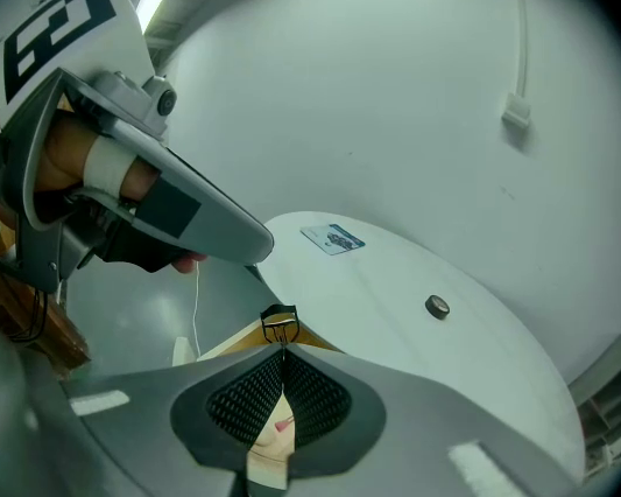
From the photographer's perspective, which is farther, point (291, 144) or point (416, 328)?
point (291, 144)

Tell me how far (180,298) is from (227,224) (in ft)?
4.061

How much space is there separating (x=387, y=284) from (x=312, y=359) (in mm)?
295

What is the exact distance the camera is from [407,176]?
1.913ft

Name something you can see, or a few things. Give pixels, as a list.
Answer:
- black clip [282, 320]

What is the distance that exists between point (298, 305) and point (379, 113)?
0.721 m

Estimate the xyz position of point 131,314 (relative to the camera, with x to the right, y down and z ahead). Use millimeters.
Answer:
(-1085, 391, 708)

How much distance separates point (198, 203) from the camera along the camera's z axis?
0.213ft

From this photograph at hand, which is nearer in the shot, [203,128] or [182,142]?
[203,128]

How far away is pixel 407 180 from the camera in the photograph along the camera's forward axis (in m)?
0.586

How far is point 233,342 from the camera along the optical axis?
0.266m

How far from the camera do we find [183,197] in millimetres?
60

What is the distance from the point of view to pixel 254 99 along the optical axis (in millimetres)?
839

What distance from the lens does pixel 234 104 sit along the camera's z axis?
929mm

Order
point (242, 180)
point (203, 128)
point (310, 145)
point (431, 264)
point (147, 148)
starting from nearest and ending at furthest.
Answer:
point (147, 148) → point (431, 264) → point (310, 145) → point (242, 180) → point (203, 128)

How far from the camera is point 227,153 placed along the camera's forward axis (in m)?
1.087

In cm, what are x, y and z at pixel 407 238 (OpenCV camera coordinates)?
(36.5, -4.0, 63.6)

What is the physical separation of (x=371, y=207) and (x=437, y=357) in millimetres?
580
